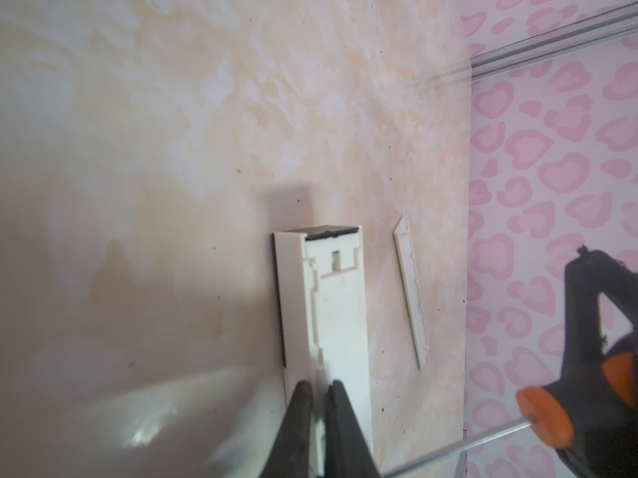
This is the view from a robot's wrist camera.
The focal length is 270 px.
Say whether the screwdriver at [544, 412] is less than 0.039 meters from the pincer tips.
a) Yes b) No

b

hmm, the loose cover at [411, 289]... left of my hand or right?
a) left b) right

b

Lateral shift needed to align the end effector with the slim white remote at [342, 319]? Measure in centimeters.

right 1.0 centimeters

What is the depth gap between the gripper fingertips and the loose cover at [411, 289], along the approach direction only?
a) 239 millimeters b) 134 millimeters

b

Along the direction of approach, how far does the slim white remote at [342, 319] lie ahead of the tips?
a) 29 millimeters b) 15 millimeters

b

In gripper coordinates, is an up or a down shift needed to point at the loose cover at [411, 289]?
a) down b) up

a

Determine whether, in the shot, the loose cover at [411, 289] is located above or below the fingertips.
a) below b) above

b

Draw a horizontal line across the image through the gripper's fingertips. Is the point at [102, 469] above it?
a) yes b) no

b

